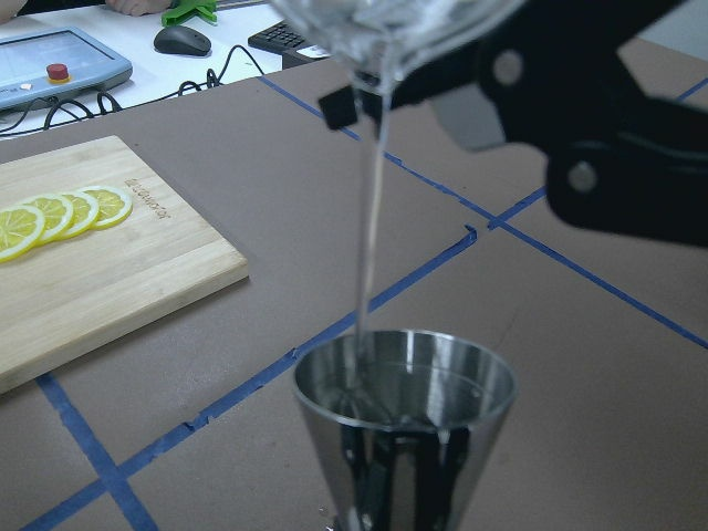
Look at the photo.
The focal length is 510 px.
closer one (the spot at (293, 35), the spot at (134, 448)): spot at (134, 448)
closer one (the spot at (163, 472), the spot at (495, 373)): spot at (495, 373)
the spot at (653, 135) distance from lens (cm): 9.1
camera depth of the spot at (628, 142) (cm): 9.0
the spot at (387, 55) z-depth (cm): 9.5
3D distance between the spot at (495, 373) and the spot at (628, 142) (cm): 9.9
